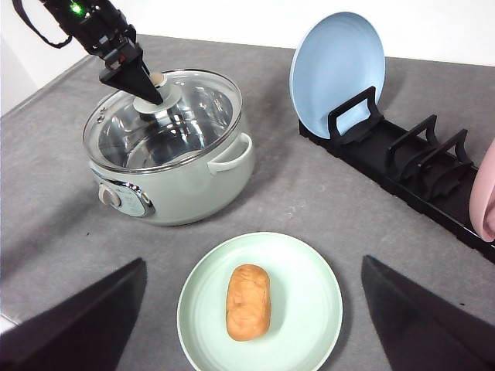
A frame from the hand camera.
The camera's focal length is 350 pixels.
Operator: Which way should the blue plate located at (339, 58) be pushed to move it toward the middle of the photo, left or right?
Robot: left
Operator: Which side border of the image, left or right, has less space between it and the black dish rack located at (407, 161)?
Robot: right
